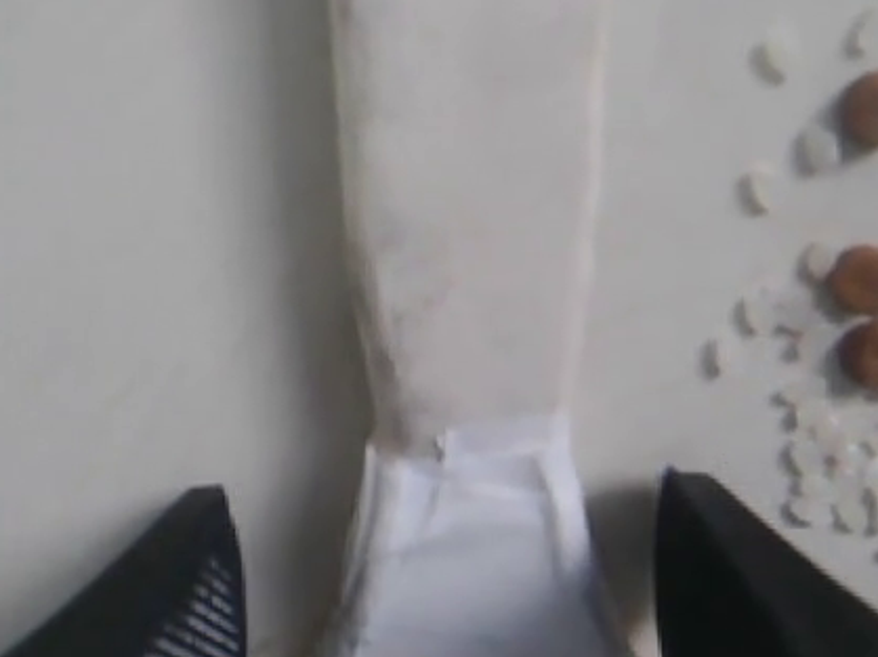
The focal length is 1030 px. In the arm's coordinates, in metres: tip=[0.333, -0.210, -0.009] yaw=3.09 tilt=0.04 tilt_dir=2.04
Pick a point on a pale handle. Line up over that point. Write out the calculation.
Pale handle: pixel (475, 139)
Where the gripper would land: (451, 556)
Gap right in the image ≈ 0.001 m
Gap up in the image ≈ 0.050 m
Image right, in the arm's axes = (cos(yaw), sin(yaw)) = (cos(3.09), sin(3.09)) = (-0.999, 0.052)
Image up, in the arm's axes = (-sin(yaw), cos(yaw)) = (-0.052, -0.999)
Move = gap right × image right + gap up × image up = 0.001 × (-0.999, 0.052) + 0.050 × (-0.052, -0.999) = (-0.004, -0.050) m
Target = tip + move = (0.333, -0.210) + (-0.004, -0.050) = (0.329, -0.260) m
Length of the move = √((-0.004)² + (-0.050)²) = 0.050 m
Lined up before moving (within 0.02 m)? 0.050 ≥ 0.02, so no
